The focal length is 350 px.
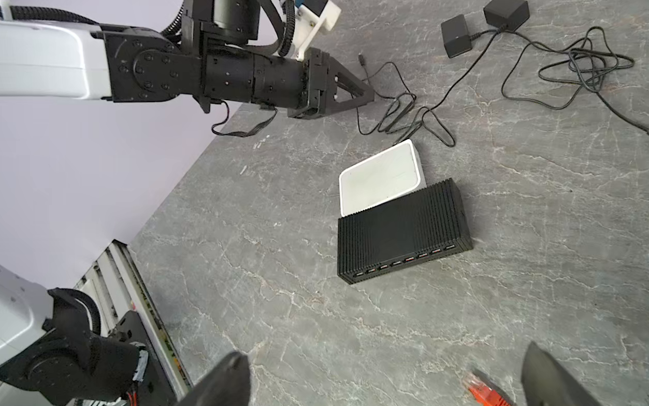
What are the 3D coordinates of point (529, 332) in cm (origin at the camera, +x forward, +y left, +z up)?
(26.6, -16.6, -9.8)

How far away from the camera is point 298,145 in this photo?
22.73 inches

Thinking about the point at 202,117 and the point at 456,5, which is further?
the point at 202,117

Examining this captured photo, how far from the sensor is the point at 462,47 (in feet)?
1.459

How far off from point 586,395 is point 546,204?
27.7 cm

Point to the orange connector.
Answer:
(492, 404)

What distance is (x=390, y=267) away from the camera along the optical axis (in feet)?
1.187

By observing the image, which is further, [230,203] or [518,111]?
[230,203]

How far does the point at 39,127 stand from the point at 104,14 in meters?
0.202

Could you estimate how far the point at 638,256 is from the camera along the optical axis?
0.239m

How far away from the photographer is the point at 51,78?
32.2 centimetres

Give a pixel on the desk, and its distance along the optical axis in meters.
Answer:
(582,282), 0.257 meters

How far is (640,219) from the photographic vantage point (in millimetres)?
247

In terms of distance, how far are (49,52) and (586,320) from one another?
46.7cm

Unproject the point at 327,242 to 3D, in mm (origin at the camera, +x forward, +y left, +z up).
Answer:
(443, -7, -45)

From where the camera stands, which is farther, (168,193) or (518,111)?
(168,193)

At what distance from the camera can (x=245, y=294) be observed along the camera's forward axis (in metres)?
0.485

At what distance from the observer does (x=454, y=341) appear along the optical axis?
0.986 feet

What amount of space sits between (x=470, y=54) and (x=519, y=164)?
19.1 cm
